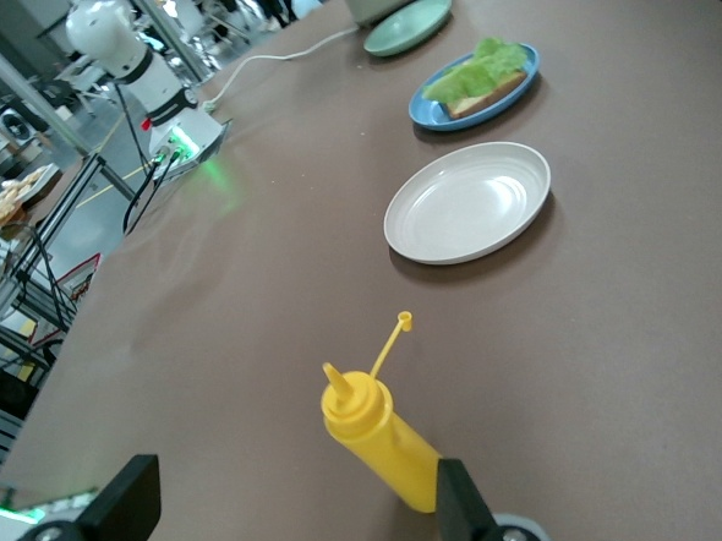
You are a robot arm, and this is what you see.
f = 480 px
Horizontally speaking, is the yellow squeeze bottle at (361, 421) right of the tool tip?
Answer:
yes
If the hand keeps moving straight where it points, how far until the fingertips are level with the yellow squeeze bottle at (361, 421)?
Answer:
approx. 0.116 m
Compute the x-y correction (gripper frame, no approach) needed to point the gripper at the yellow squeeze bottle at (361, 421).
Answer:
0.028 m right / 0.029 m down
